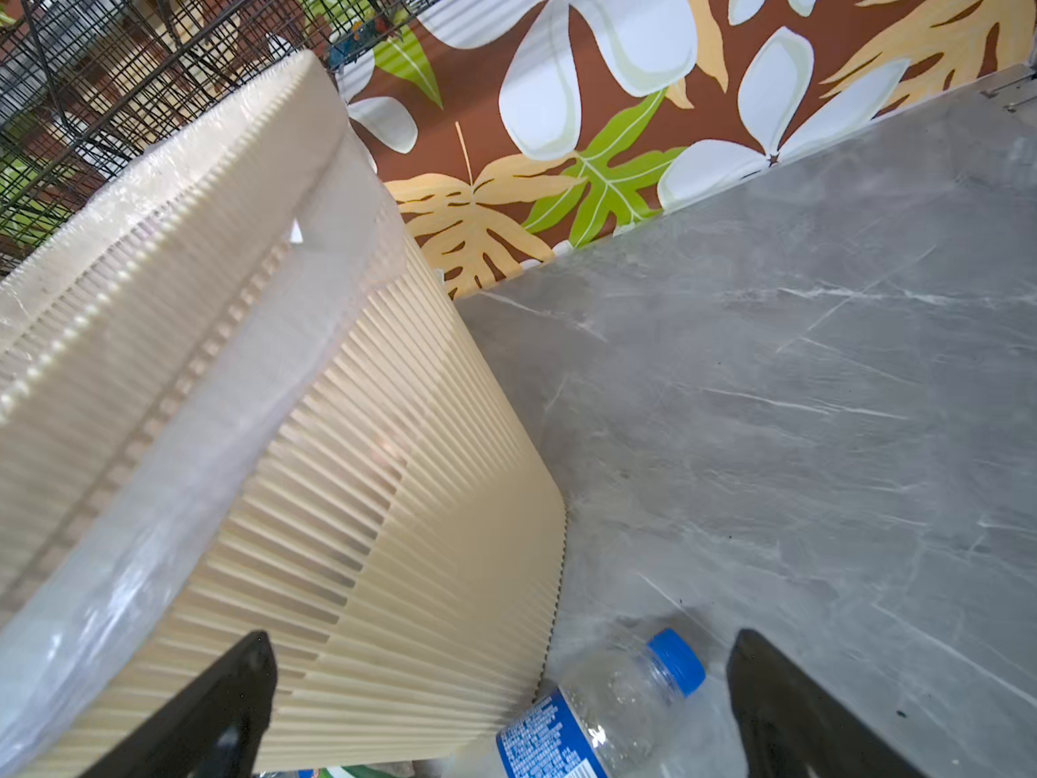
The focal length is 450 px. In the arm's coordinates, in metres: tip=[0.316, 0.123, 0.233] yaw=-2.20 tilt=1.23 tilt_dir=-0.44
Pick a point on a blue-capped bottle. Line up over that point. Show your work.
Blue-capped bottle: pixel (571, 754)
Where the gripper would land: (687, 755)
Offset right in the image ≈ -0.045 m
Offset up in the image ≈ -0.002 m
Image right, in the arm's axes = (cos(yaw), sin(yaw)) = (cos(-2.20), sin(-2.20)) = (-0.589, -0.808)
Image up, in the arm's axes = (-sin(yaw), cos(yaw)) = (0.808, -0.589)
Move = offset right × image right + offset up × image up = -0.045 × (-0.589, -0.808) + (-0.002) × (0.808, -0.589) = (0.025, 0.038) m
Goal = tip + move = (0.316, 0.123) + (0.025, 0.038) = (0.341, 0.161) m
Length of the move = √(0.025² + 0.038²) = 0.045 m
Lined up before moving (within 0.02 m)? 0.045 ≥ 0.02, so no
